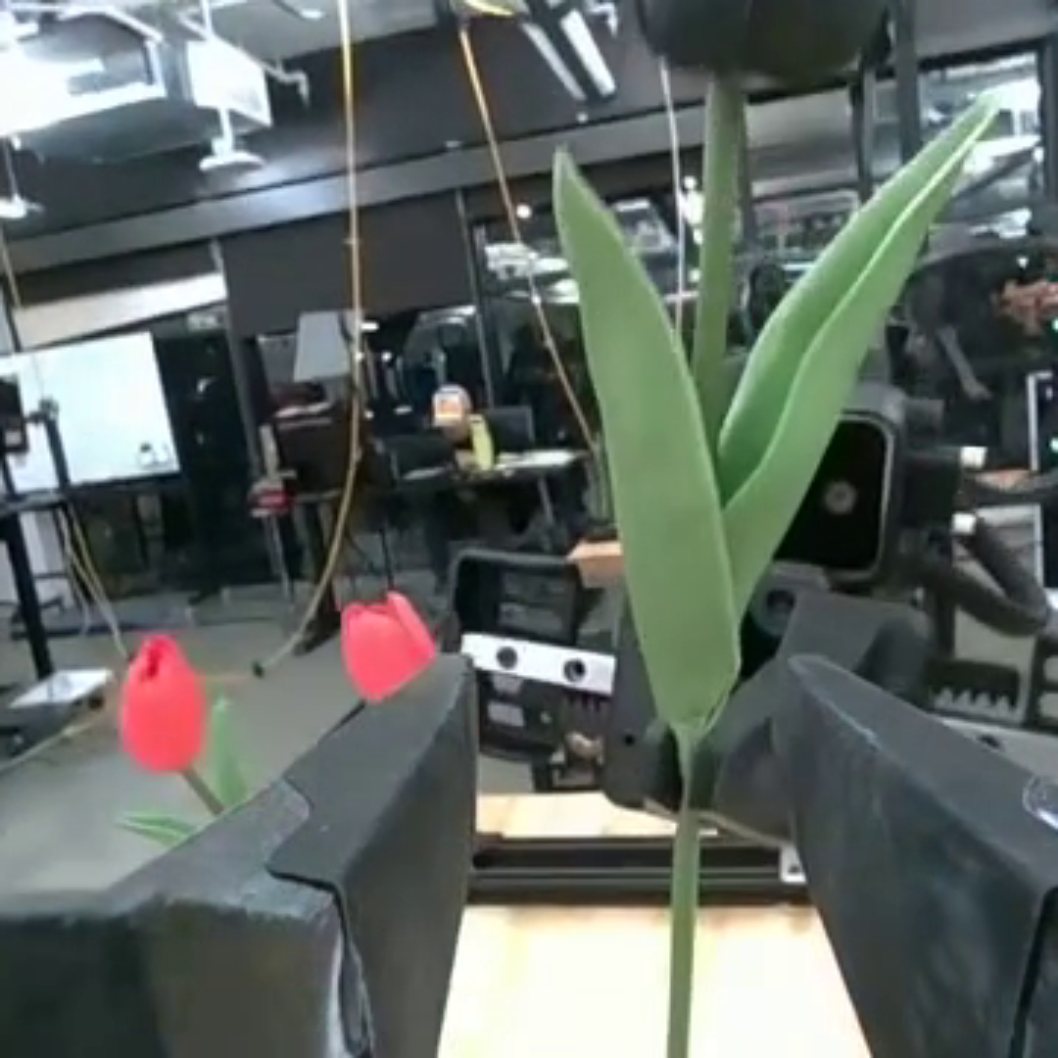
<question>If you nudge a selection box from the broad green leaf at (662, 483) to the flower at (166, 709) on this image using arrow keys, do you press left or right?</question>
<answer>left</answer>
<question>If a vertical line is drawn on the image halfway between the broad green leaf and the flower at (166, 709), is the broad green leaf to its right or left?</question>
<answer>right</answer>
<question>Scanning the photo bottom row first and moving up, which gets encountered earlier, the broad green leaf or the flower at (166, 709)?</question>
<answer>the flower</answer>
